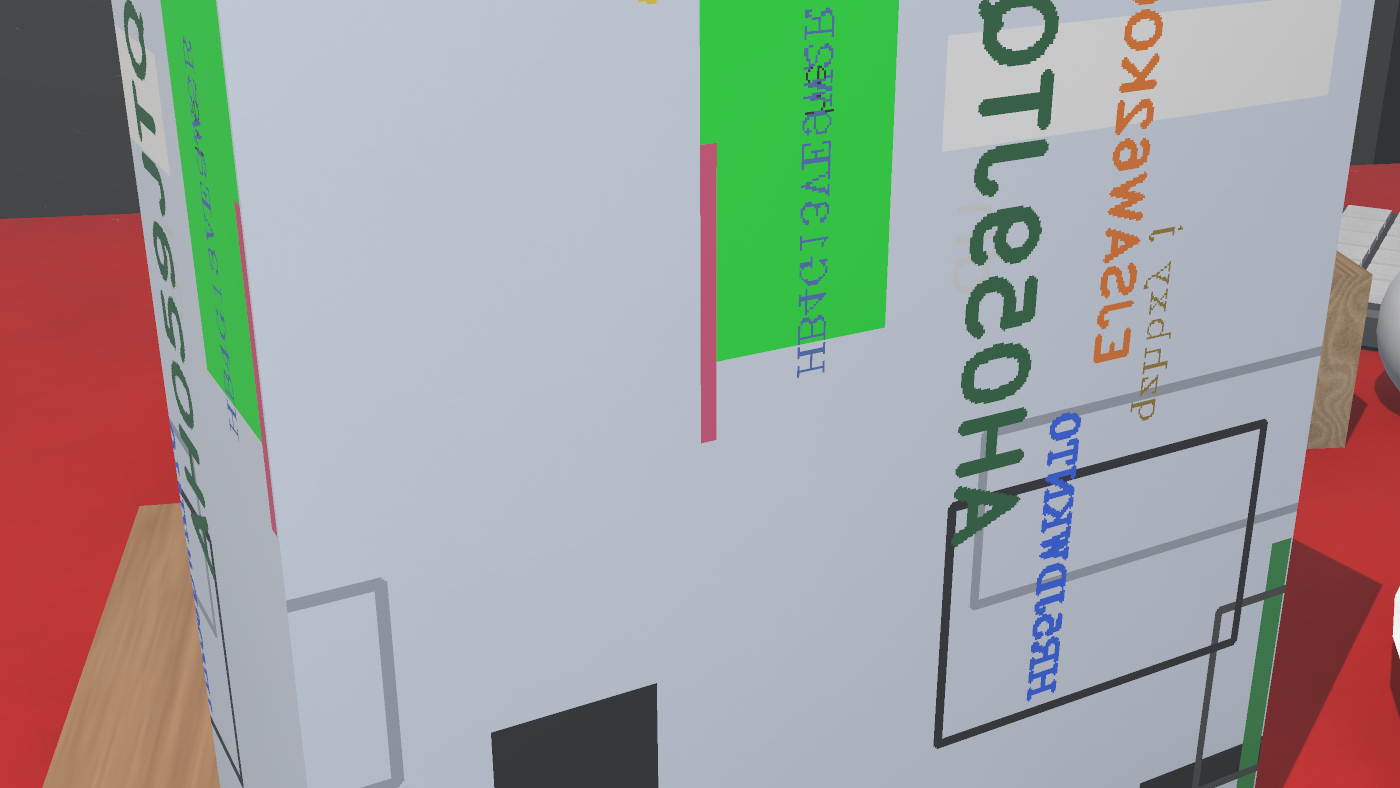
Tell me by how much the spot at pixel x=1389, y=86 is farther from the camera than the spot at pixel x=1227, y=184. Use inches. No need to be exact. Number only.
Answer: 138
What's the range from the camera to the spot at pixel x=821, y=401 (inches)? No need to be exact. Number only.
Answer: 8
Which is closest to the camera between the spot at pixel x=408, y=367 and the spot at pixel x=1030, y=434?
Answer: spot at pixel x=408, y=367
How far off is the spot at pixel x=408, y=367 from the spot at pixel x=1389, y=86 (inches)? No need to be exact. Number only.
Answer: 156
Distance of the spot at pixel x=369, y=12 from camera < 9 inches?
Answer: Yes.
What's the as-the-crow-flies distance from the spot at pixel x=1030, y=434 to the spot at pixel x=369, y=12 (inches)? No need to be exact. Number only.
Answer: 4
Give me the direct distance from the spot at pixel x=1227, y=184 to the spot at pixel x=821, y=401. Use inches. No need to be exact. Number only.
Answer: 3
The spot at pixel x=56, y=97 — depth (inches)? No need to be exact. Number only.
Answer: 36
